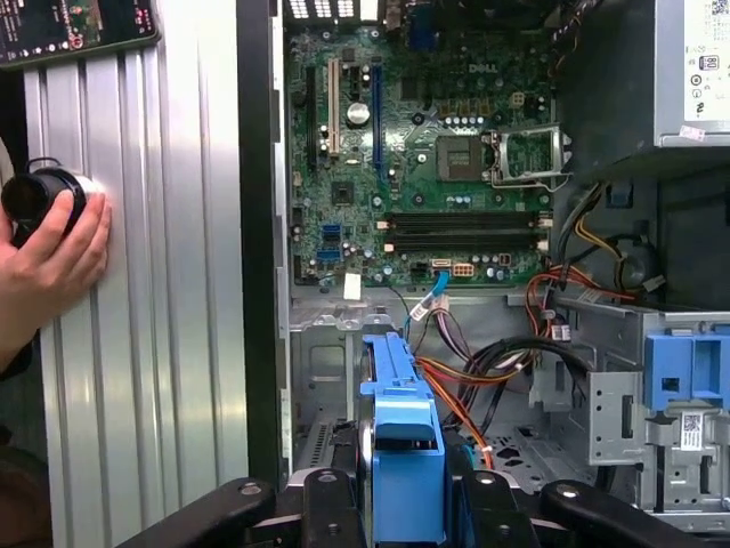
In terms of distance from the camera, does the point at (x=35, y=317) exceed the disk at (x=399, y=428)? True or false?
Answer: True
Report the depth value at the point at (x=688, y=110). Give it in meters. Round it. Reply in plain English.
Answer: The point at (x=688, y=110) appears at a camera distance of 0.28 m.
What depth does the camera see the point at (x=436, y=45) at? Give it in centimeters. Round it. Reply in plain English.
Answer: The camera is separated from the point at (x=436, y=45) by 42 cm.
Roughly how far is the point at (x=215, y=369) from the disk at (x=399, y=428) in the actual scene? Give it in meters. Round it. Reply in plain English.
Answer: The estimated distance from the disk at (x=399, y=428) to the point at (x=215, y=369) is 0.36 m.
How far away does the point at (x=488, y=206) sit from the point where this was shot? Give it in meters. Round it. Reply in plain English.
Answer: In this image, the depth of the point at (x=488, y=206) is roughly 0.43 m.
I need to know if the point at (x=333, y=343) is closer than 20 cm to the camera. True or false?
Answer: False
